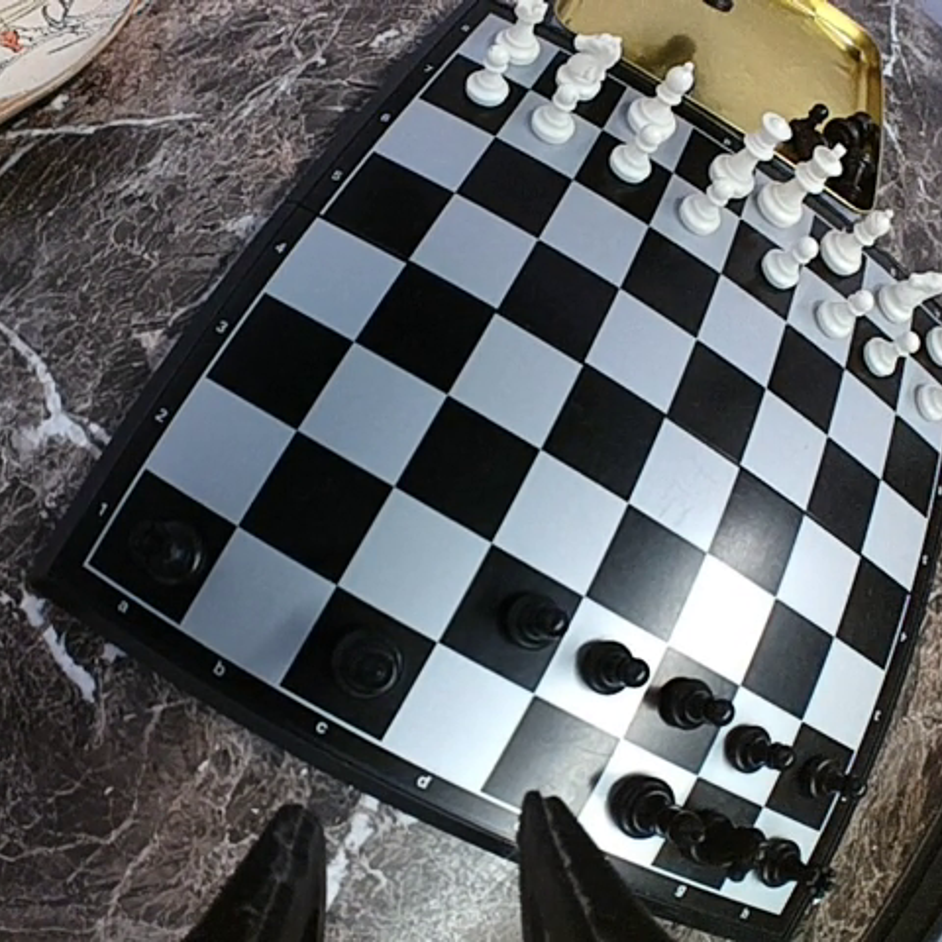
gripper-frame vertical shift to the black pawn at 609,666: 3.2 cm down
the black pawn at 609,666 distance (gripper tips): 9.8 cm
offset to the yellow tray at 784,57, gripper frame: 19.9 cm right / 18.0 cm up / 28.2 cm forward
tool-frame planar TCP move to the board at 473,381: 1.6 cm right / 3.2 cm up
